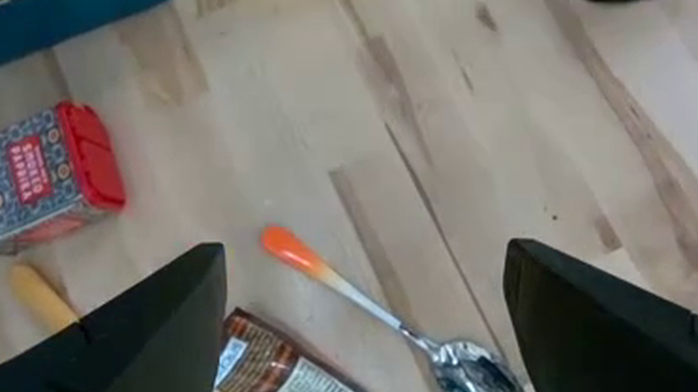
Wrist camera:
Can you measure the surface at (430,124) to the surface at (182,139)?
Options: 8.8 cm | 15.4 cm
15.4 cm
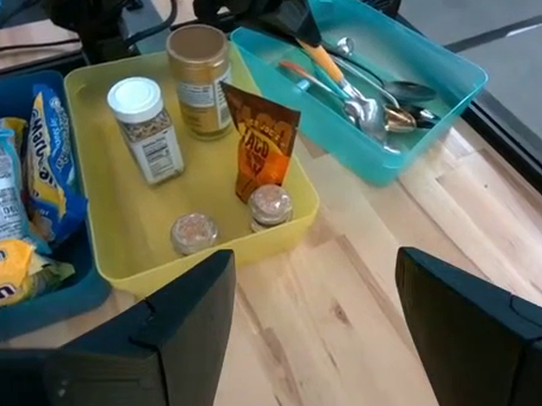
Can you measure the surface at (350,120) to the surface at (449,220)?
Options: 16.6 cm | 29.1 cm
16.6 cm
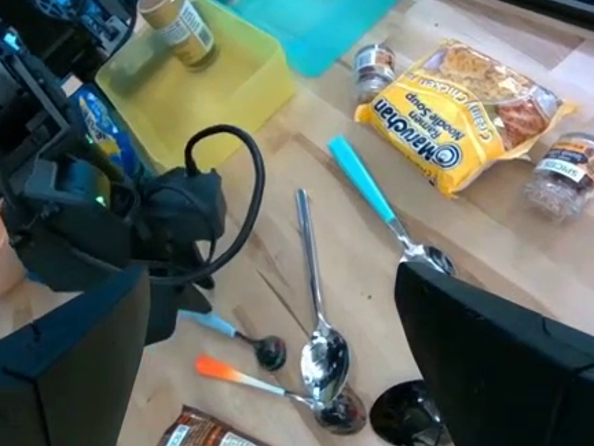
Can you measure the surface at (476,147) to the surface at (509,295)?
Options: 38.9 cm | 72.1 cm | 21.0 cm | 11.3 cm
11.3 cm
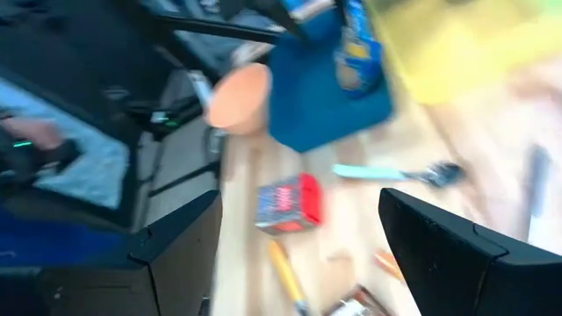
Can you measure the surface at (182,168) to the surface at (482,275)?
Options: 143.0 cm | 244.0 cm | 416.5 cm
244.0 cm
